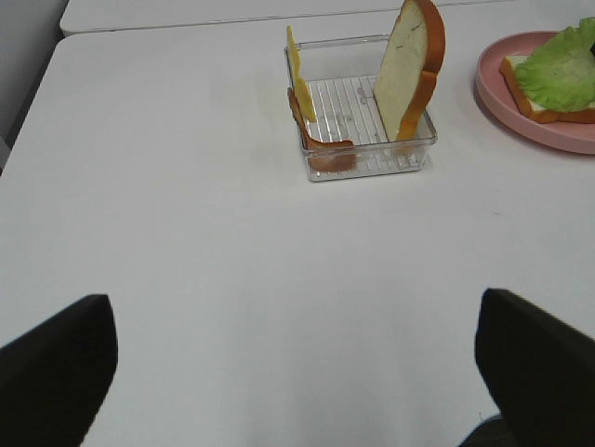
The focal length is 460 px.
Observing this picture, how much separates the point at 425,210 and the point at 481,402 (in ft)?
0.588

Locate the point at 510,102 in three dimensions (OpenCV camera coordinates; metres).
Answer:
(0.251, -0.117, 0.541)

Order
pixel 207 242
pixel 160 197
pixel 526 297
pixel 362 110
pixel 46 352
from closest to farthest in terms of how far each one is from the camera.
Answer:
1. pixel 46 352
2. pixel 526 297
3. pixel 207 242
4. pixel 160 197
5. pixel 362 110

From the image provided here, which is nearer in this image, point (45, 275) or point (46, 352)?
point (46, 352)

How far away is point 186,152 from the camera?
51.5 centimetres

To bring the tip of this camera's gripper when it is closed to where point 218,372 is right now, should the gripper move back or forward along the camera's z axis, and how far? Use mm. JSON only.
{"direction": "forward", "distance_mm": 235}

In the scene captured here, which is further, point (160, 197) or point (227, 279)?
point (160, 197)

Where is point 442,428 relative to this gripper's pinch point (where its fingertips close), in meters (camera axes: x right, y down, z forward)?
(0.103, 0.126, 0.204)

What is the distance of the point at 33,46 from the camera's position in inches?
26.12

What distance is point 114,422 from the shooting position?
335 millimetres

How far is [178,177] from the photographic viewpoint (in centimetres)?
49.0

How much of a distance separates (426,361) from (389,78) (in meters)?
0.303

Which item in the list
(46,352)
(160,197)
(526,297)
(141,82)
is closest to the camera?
(46,352)

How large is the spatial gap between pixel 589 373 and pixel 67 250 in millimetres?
442

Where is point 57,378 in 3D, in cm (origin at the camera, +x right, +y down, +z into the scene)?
(-4.8, 3.5, 9.3)

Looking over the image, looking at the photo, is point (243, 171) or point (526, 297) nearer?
point (526, 297)

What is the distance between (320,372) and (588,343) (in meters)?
0.285

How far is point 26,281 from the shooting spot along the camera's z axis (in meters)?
0.413

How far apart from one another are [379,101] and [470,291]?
0.251 meters

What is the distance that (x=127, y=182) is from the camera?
487 millimetres

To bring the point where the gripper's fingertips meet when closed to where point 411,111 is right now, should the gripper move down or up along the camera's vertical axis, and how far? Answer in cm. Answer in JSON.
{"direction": "up", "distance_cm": 12.3}

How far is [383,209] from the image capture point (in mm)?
454

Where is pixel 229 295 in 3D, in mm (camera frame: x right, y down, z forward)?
(-58, 80, 398)

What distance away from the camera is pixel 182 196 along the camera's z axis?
1.552ft

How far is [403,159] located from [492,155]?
0.105 meters

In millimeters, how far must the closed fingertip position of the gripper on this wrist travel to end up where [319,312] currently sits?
271

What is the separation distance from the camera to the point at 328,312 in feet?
1.261
